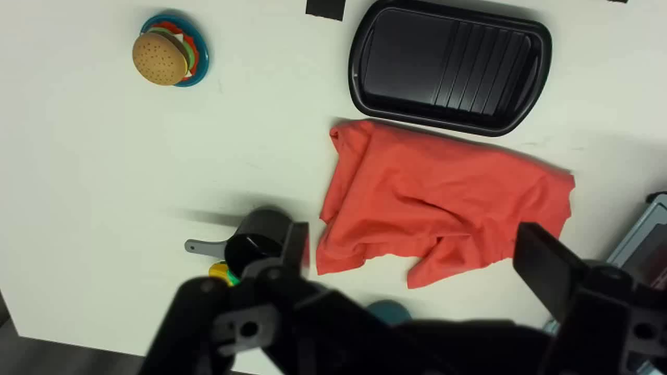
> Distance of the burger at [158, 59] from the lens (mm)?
Depth: 475 mm.
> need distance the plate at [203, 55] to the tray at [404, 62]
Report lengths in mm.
About 274 mm.
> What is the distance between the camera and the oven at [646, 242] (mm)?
Maybe 580 mm.
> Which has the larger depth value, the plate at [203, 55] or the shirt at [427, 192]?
The farther one is the shirt.
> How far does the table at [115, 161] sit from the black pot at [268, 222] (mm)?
Just about 283 mm.
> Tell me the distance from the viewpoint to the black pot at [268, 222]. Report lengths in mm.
About 634 mm.
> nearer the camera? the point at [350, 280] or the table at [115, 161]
Looks like the table at [115, 161].
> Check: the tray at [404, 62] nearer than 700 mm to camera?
yes
